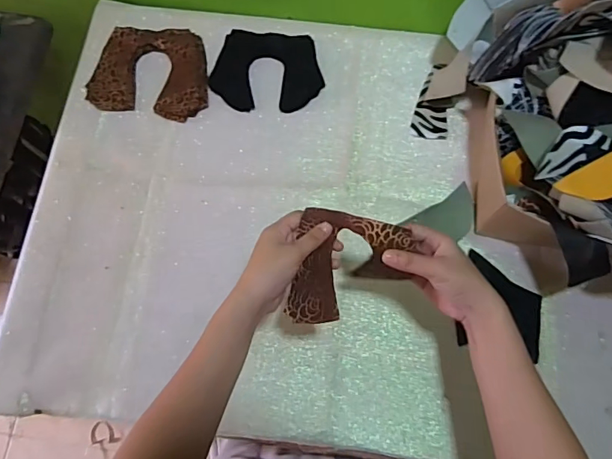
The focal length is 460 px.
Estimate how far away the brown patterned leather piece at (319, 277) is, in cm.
47.5
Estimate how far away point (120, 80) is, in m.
0.677
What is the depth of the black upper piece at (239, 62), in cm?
68.9
